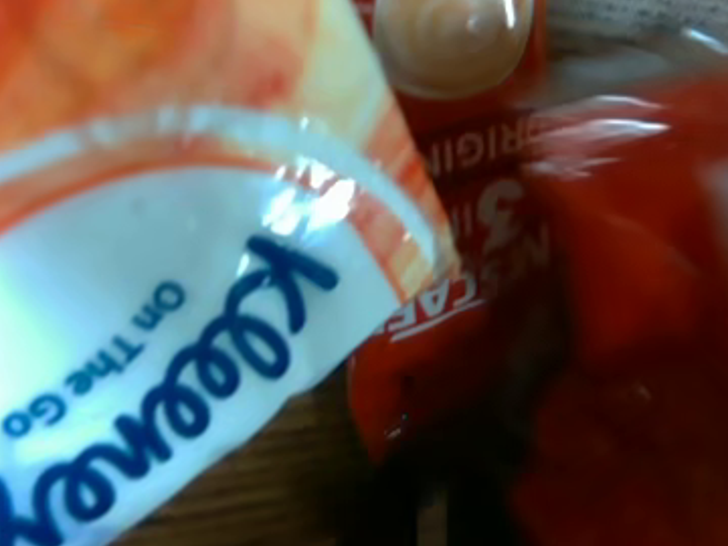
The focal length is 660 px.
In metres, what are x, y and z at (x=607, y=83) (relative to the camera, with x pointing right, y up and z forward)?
(0.032, 0.025, 0.084)

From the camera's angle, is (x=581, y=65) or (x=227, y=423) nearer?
(x=227, y=423)

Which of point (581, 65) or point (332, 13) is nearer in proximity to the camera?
point (332, 13)

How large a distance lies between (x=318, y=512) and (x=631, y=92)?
7.3 cm

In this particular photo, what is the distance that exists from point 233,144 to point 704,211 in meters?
0.07

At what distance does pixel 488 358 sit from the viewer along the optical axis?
0.280 ft

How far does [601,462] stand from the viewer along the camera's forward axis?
9.0cm

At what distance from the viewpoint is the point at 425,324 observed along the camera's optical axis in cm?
8.0

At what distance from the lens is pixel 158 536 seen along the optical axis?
0.09 metres

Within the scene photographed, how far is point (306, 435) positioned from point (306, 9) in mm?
59

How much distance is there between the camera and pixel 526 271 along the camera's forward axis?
0.08 m

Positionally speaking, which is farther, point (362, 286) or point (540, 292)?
point (540, 292)

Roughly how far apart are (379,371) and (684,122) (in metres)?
0.06

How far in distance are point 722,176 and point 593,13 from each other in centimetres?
3.1

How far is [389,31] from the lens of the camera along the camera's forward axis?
0.07 meters

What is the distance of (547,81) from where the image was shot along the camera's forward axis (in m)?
0.08

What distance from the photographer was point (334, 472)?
9.2cm

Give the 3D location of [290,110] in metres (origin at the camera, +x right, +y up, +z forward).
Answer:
(-0.005, 0.011, 0.044)

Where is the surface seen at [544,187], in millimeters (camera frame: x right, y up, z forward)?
(23, 11, 81)

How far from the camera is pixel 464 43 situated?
68 millimetres

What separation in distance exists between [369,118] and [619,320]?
0.181 ft
